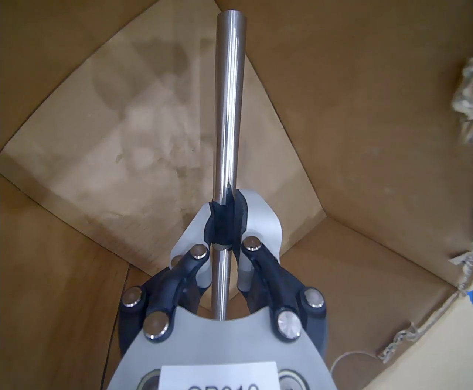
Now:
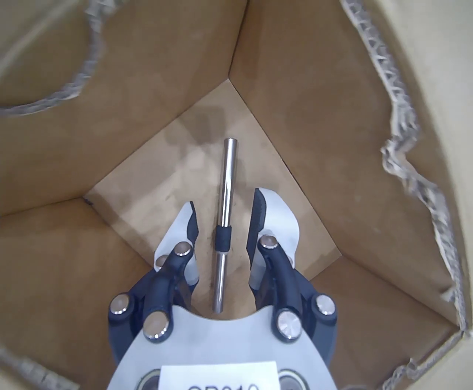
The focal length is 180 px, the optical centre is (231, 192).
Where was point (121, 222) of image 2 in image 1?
[55, 197]
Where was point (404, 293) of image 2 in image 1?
[396, 253]
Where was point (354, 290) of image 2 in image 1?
[342, 252]
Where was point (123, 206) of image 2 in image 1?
[54, 174]
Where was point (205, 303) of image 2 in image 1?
hidden
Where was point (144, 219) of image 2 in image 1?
[88, 190]
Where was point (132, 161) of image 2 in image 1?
[55, 105]
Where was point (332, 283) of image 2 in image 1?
[318, 245]
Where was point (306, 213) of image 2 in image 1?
[295, 173]
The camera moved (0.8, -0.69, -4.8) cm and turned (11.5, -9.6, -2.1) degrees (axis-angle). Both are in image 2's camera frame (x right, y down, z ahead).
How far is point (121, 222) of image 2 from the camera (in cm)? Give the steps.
In image 1: (55, 197)
Lens distortion: too large to triangulate
Estimated depth ≈ 21.4 cm
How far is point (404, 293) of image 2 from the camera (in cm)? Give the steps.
In image 1: (396, 253)
Lens distortion: too large to triangulate
Estimated depth ≈ 17.3 cm
